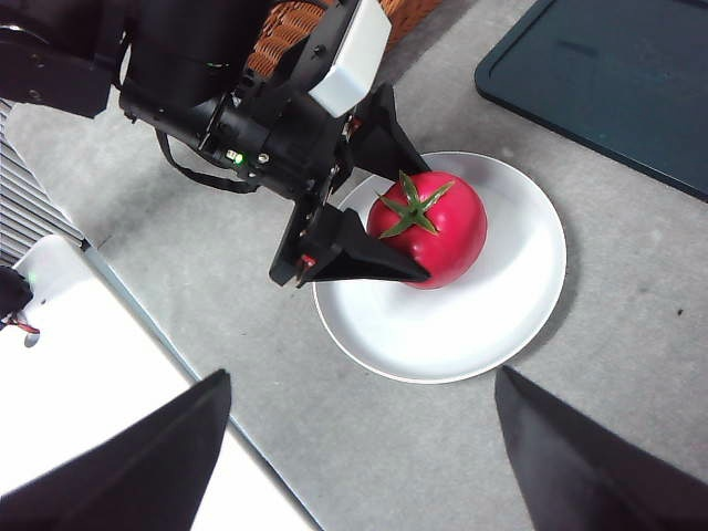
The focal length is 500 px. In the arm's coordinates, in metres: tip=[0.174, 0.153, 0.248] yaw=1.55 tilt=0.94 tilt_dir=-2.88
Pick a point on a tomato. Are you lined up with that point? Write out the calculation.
Tomato: pixel (433, 228)
Going straight down, the gripper lands at: (488, 485)
Offset right in the picture ≈ -0.007 m
Offset up in the picture ≈ 0.138 m
Picture right, in the arm's axes = (cos(yaw), sin(yaw)) = (cos(1.55), sin(1.55)) = (0.021, 1.000)
Picture up, in the arm's axes = (-sin(yaw), cos(yaw)) = (-1.000, 0.021)
Move = offset right × picture right + offset up × picture up = -0.007 × (0.021, 1.000) + 0.138 × (-1.000, 0.021) = (-0.138, -0.004) m
Target = tip + move = (0.174, 0.153) + (-0.138, -0.004) = (0.036, 0.149) m
Length of the move = √((-0.138)² + (-0.004)²) = 0.138 m
Lined up (within 0.02 m)? 0.138 ≥ 0.02, so no
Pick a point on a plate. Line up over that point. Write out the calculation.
Plate: pixel (486, 332)
Going straight down, the gripper lands at: (488, 485)
Offset right in the picture ≈ 0.010 m
Offset up in the picture ≈ 0.095 m
Picture right, in the arm's axes = (cos(yaw), sin(yaw)) = (cos(1.55), sin(1.55)) = (0.021, 1.000)
Picture up, in the arm's axes = (-sin(yaw), cos(yaw)) = (-1.000, 0.021)
Move = offset right × picture right + offset up × picture up = 0.010 × (0.021, 1.000) + 0.095 × (-1.000, 0.021) = (-0.095, 0.012) m
Target = tip + move = (0.174, 0.153) + (-0.095, 0.012) = (0.079, 0.165) m
Length of the move = √((-0.095)² + 0.012²) = 0.096 m
Already lined up (within 0.02 m)? 0.096 ≥ 0.02, so no
